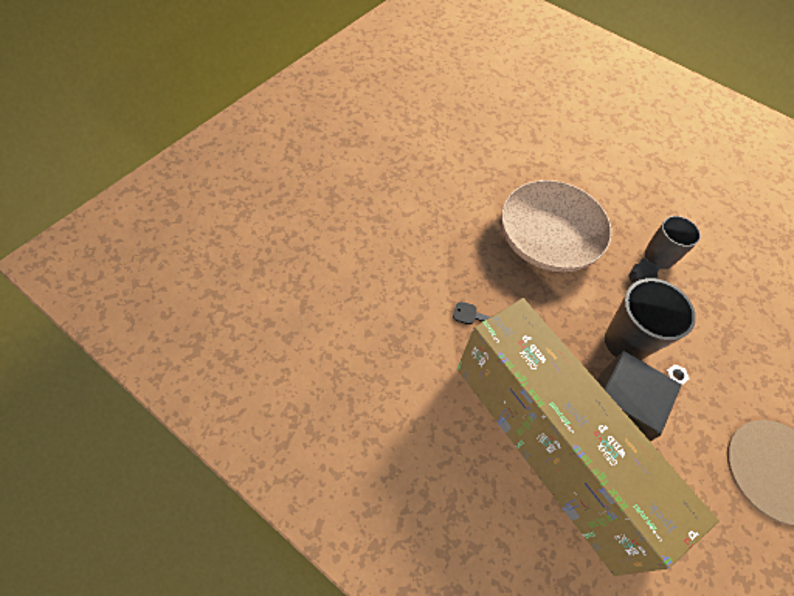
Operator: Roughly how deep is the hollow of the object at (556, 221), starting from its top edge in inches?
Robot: 1
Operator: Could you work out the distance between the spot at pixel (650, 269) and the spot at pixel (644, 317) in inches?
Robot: 3
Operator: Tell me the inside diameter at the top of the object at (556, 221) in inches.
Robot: 5
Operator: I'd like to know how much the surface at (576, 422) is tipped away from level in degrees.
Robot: 0
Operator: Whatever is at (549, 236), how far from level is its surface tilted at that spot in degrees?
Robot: 0
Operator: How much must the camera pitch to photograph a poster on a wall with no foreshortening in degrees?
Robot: 60
